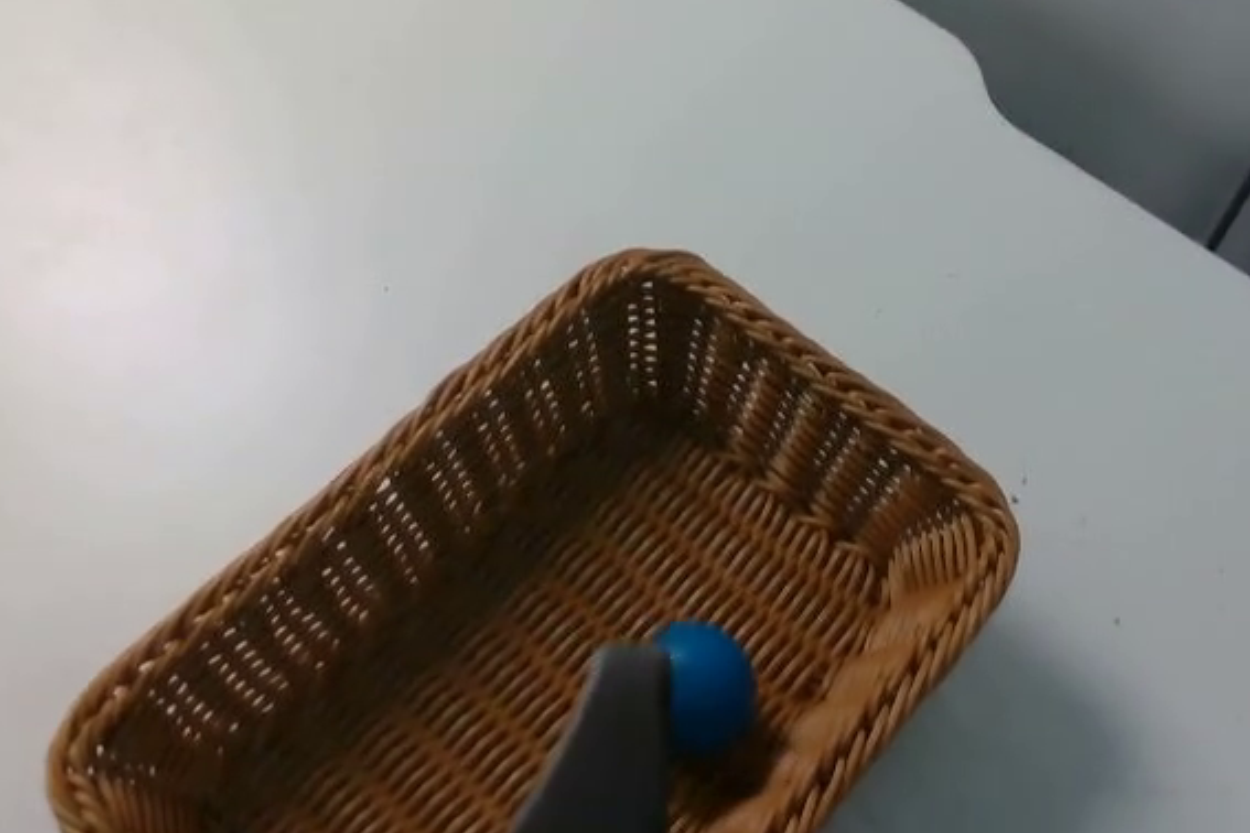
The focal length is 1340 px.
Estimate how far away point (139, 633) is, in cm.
50.8
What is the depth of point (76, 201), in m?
0.623
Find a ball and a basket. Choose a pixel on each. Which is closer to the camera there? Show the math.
Ball: pixel (702, 686), depth ≈ 45.3 cm
Basket: pixel (794, 340), depth ≈ 50.6 cm
Compare the depths: 45.3 < 50.6
Closer to the camera: ball
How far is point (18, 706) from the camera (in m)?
0.493
